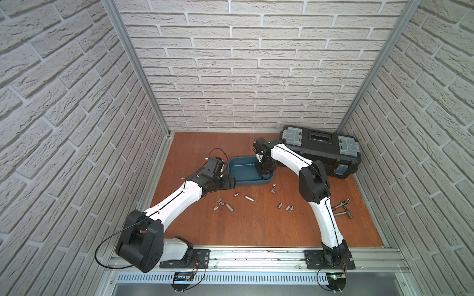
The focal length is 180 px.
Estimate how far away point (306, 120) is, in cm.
119.8
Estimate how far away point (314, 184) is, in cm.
60.6
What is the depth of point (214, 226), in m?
0.844
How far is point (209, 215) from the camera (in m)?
0.873
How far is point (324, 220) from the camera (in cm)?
63.3
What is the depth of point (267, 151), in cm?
77.2
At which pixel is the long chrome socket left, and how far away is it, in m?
(228, 206), 0.892 m
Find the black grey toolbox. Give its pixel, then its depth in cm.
(335, 149), 91.2 cm
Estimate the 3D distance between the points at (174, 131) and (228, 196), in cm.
64.0
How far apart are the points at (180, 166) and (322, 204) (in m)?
0.797
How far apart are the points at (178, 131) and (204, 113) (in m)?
0.265
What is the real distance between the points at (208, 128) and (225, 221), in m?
0.654
